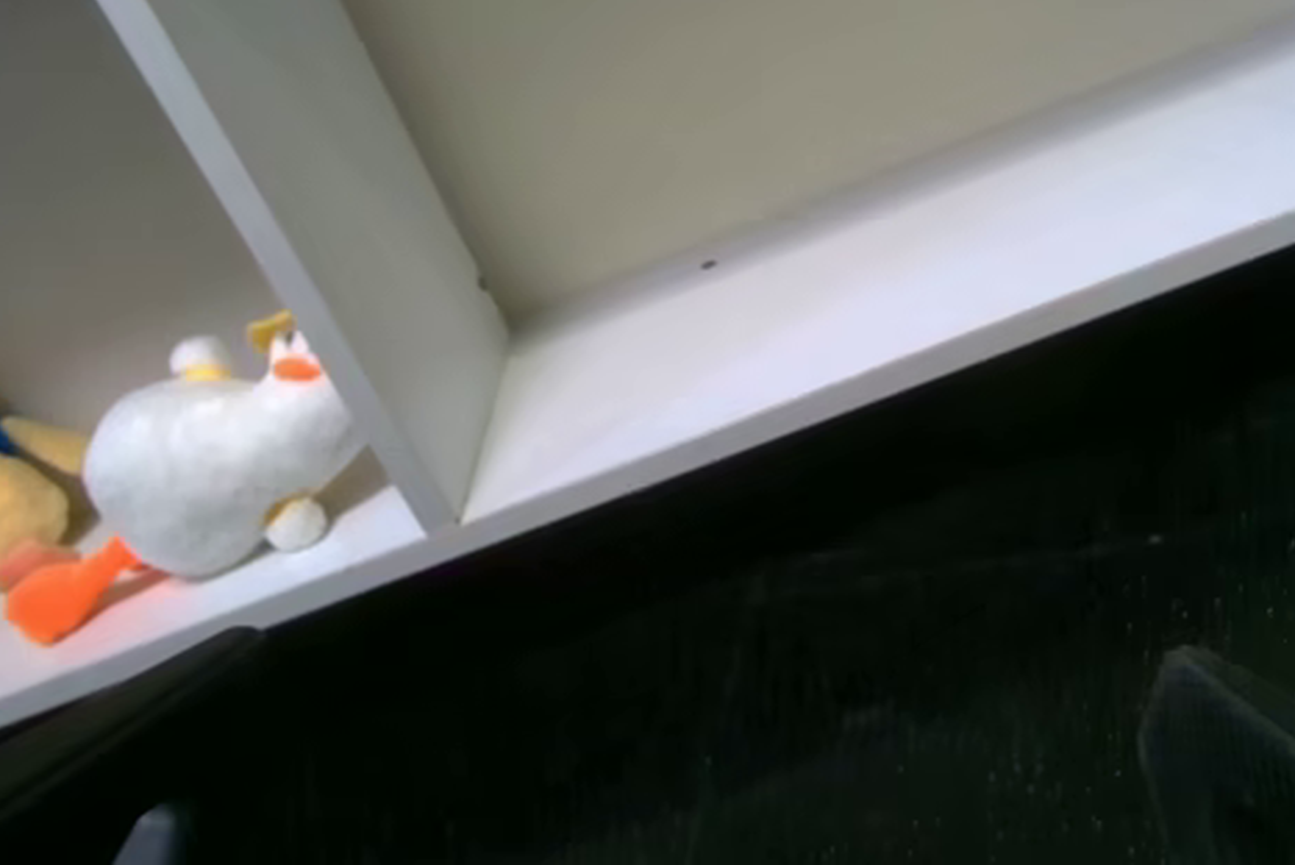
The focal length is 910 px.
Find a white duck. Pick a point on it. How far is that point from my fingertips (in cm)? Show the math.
Where the fingertips would meet: pixel (717, 653), depth ≈ 9.9 cm
White duck: pixel (215, 446), depth ≈ 33.9 cm
Forward = object depth − fingertip depth = 33.9 − 9.9 = 24.0 cm
Right of the fingertips ≈ -18.7 cm
Down from the fingertips ≈ -0.3 cm
Total distance = √(forward² + right² + down²) = √(24.0² + (-18.7)² + (-0.3)²) = 30.4 cm
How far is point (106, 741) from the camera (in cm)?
7.2
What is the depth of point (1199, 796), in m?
0.09
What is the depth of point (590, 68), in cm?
43.2
